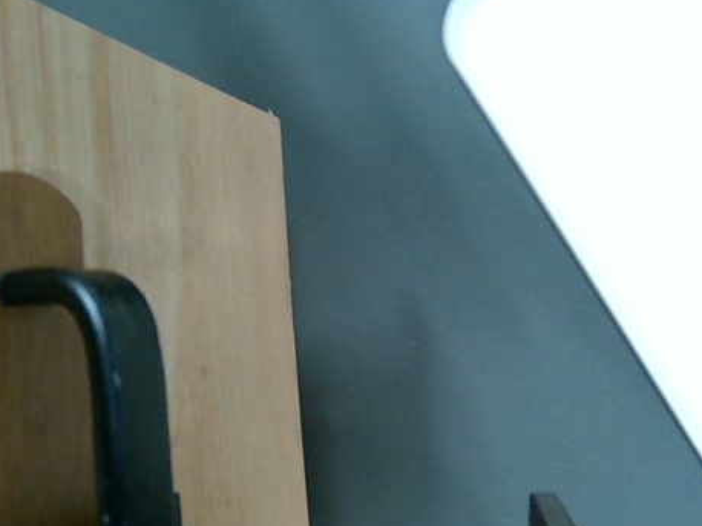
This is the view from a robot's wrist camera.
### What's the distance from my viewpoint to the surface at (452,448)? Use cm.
35.2 centimeters

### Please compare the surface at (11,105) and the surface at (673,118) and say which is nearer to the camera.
the surface at (11,105)

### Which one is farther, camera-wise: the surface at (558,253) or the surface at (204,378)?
the surface at (558,253)

